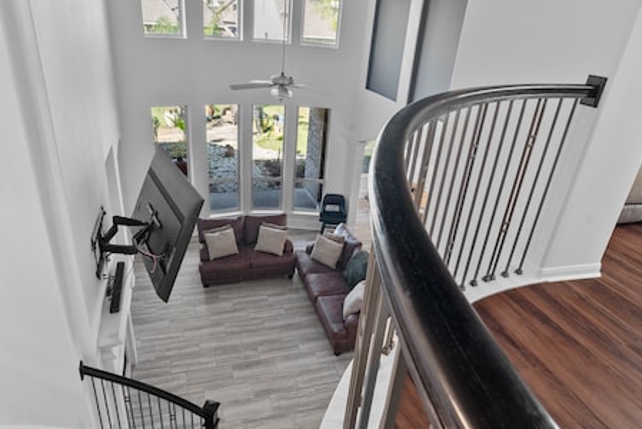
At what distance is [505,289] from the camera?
238 centimetres

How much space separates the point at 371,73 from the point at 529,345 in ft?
22.8

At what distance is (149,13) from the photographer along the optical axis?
7.20 metres

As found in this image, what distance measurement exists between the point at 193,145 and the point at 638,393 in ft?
25.1

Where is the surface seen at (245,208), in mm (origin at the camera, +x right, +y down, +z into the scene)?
(-1561, -126, 9207)

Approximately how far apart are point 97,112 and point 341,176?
532 cm

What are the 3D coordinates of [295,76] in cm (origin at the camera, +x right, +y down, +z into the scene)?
(-48, -251, 826)

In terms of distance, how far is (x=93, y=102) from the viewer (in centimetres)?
440

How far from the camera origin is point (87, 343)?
333cm

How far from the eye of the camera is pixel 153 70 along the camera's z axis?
743cm

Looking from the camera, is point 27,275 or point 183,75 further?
point 183,75

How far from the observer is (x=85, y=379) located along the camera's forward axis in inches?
126

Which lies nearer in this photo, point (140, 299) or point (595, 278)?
point (595, 278)

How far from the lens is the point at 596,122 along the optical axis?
221 cm

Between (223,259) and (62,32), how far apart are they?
4.69 meters

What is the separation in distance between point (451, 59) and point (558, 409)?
5018 millimetres

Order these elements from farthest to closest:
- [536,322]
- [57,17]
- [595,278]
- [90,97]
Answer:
[90,97] → [57,17] → [595,278] → [536,322]

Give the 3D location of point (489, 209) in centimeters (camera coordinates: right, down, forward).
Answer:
(112, -3, 300)

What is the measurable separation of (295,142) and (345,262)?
2867mm

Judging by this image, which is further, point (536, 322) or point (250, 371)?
point (250, 371)

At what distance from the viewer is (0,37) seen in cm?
213

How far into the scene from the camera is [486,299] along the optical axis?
2.30 m

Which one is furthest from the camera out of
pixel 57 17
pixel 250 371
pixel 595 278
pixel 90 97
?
pixel 250 371
